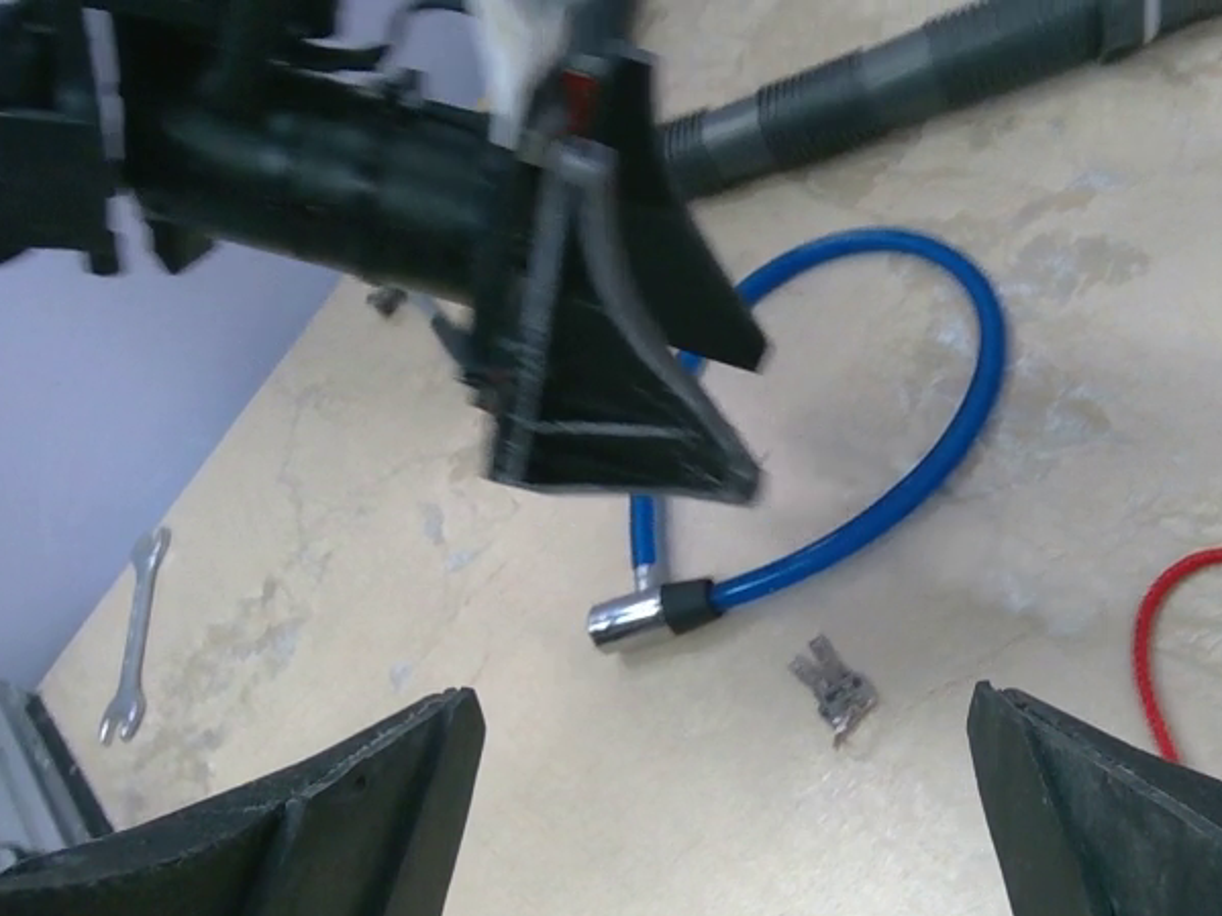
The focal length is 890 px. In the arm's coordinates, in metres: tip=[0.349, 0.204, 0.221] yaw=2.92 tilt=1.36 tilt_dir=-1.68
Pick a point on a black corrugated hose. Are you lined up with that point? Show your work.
Black corrugated hose: pixel (994, 45)
Going straight down, the gripper lands at: (1004, 908)
Offset right in the image ≈ 0.078 m
Offset up in the image ≈ 0.388 m
Image right, in the arm's axes = (cos(yaw), sin(yaw)) = (cos(2.92), sin(2.92)) = (-0.976, 0.220)
Image up, in the arm's axes = (-sin(yaw), cos(yaw)) = (-0.220, -0.976)
Move = offset right × image right + offset up × image up = 0.078 × (-0.976, 0.220) + 0.388 × (-0.220, -0.976) = (-0.161, -0.362) m
New position = tip + move = (0.349, 0.204) + (-0.161, -0.362) = (0.188, -0.158) m
Distance to move = √((-0.161)² + (-0.362)²) = 0.396 m
Lined up (within 0.02 m)? 0.396 ≥ 0.02, so no
